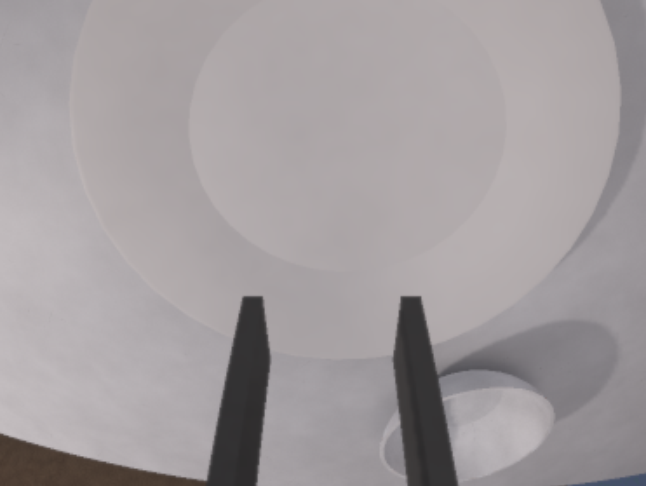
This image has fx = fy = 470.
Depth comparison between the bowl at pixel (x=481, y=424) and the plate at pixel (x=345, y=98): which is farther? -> the bowl
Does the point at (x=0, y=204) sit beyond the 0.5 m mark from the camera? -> no
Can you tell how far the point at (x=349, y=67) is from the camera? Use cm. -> roughly 19.7 cm
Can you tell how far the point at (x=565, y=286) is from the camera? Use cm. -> roughly 27.3 cm
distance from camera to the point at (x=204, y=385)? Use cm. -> roughly 32.6 cm
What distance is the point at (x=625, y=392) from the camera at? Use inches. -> roughly 13.6 in
